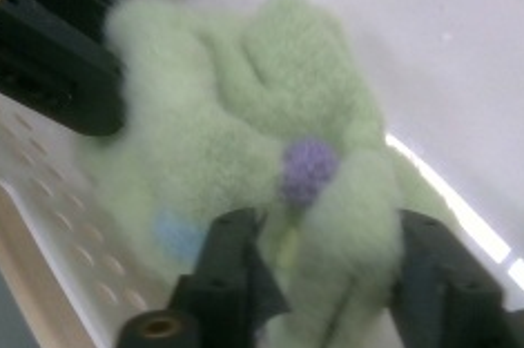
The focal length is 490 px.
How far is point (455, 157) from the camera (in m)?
0.162
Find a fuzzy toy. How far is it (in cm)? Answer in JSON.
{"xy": [253, 130], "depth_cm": 11.2}
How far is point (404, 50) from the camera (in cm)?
17.8
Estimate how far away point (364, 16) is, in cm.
18.7
